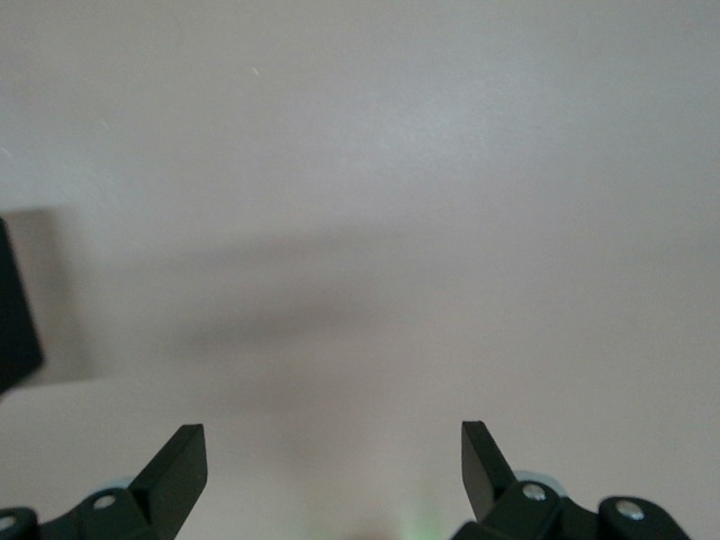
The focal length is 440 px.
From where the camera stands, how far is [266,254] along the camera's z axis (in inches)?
23.43

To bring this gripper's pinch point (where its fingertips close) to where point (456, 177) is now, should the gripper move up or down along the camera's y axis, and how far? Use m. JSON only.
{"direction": "up", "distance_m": 0.184}

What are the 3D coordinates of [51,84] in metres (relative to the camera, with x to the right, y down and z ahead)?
(-0.397, -0.238, 0.549)

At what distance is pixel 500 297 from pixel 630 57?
0.343m

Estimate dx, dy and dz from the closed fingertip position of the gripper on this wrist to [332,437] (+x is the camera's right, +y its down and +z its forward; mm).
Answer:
(-35, 189, 490)

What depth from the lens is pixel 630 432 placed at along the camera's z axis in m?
0.650

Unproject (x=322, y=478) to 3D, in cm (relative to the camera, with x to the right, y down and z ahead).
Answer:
(-6.3, 32.0, 67.0)

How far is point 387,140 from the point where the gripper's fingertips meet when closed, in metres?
0.462

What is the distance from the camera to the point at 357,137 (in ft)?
1.842

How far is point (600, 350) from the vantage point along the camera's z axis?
0.622 metres

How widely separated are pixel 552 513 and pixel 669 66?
2.107 feet

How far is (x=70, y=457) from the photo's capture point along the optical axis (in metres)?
0.665

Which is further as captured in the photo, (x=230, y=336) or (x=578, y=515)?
(x=230, y=336)

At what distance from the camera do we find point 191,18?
1.745ft

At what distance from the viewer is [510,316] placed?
2.008ft

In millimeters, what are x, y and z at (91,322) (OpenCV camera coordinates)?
(-388, 72, 617)

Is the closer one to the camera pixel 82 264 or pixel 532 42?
pixel 532 42

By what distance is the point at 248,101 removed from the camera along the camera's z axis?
0.552 meters

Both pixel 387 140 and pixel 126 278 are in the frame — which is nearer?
pixel 387 140

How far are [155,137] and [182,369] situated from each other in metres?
0.325

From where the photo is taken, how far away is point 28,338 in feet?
1.953

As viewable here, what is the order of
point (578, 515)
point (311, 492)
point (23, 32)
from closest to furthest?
point (578, 515) < point (23, 32) < point (311, 492)

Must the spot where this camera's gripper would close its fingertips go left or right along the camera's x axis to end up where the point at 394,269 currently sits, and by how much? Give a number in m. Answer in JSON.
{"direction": "right", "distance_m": 0.054}

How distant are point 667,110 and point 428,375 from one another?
1.543 feet

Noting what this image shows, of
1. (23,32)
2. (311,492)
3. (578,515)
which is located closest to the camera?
(578,515)

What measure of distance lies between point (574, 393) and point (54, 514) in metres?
0.827

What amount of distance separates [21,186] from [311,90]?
407 mm
